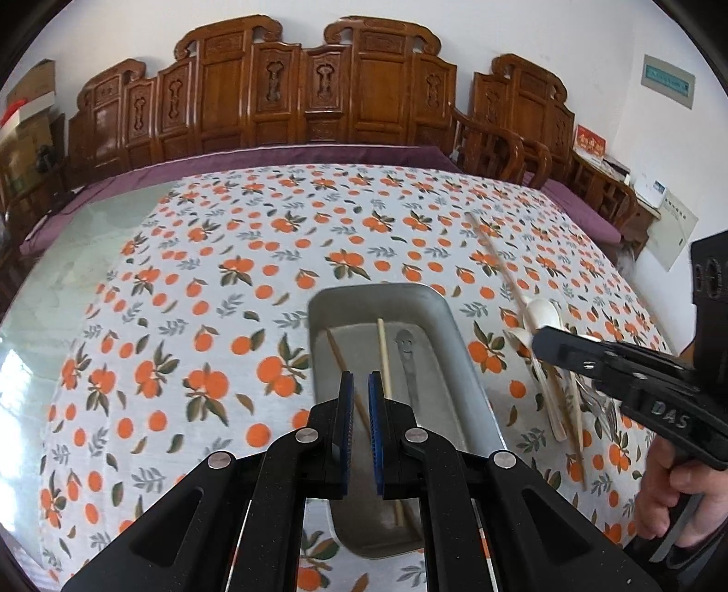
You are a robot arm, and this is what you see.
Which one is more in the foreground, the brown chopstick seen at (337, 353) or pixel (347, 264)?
brown chopstick seen at (337, 353)
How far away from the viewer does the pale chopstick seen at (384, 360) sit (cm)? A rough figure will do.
26
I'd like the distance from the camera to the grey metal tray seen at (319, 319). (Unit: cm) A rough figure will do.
26
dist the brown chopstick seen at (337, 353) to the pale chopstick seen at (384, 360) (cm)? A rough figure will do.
4
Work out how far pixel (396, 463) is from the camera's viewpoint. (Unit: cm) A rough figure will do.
7
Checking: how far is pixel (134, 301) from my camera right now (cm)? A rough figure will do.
28
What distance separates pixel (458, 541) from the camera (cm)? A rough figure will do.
4
